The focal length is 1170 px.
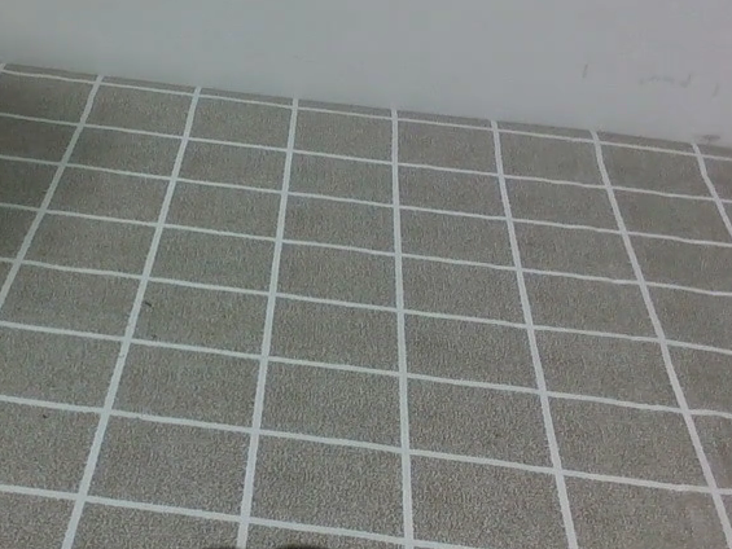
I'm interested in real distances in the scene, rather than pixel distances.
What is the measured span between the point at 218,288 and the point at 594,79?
0.242 m

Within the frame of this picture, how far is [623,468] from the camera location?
1.256ft

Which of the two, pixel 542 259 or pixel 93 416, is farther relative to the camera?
pixel 542 259

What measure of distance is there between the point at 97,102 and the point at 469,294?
0.688 ft

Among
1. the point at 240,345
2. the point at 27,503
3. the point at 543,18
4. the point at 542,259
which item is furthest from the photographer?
the point at 543,18

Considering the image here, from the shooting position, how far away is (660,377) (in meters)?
0.427

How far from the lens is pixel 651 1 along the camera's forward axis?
0.565 metres

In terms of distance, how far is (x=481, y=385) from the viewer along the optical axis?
1.337 ft

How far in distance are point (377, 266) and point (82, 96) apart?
7.26 inches

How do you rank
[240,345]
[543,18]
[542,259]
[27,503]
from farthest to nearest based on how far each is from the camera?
[543,18]
[542,259]
[240,345]
[27,503]

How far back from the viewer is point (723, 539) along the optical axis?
1.191 feet

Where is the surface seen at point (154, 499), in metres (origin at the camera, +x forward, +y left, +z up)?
(0.338, 0.062, -0.066)

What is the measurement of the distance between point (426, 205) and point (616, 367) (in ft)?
0.386

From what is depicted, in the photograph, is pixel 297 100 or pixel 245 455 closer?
pixel 245 455

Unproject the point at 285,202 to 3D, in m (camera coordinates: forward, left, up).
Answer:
(0.493, 0.034, 0.030)

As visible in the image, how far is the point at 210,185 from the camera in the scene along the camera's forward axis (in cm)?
49.7

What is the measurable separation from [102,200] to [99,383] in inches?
4.75

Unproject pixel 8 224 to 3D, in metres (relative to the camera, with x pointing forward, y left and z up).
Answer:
(0.451, 0.140, 0.020)

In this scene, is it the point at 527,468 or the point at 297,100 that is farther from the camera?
the point at 297,100

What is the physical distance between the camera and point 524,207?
51.5 cm

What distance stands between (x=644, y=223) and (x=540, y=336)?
4.24 inches

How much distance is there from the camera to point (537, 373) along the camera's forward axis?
41.8 cm

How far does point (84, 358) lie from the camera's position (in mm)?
389
